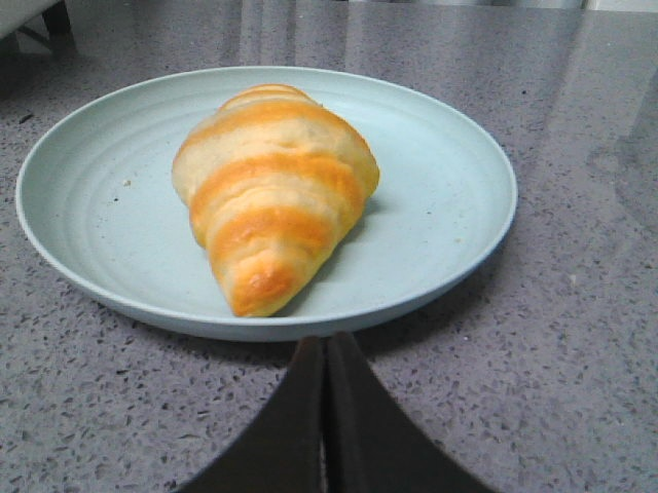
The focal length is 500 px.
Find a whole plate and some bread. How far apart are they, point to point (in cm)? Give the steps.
Whole plate: at (442, 186), depth: about 24.3 cm
Bread: at (272, 190), depth: about 17.6 cm
Offset in the image plane: about 7.4 cm
Depth offset = 24.3 - 17.6 = 6.7 cm
Distance = sqrt(offset in the image plane^2 + depth offset^2) = sqrt(7.4^2 + 6.7^2) = 10.0 cm
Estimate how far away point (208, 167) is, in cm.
18.7
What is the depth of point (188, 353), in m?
0.165
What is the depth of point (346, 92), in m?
0.293
